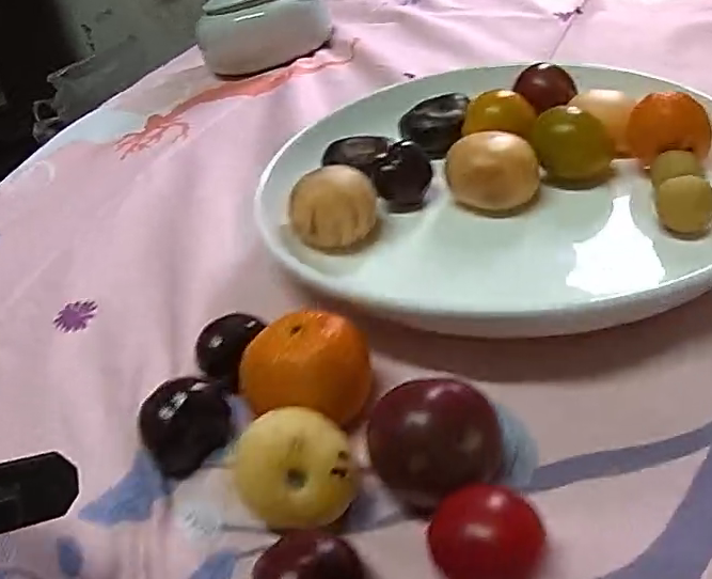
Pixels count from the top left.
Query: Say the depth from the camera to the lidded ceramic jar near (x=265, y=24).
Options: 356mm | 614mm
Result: 614mm
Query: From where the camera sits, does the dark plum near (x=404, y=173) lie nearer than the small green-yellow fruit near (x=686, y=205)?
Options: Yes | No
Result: No
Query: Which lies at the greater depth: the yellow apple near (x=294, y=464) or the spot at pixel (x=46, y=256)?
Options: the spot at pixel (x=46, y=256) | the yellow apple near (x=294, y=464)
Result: the spot at pixel (x=46, y=256)
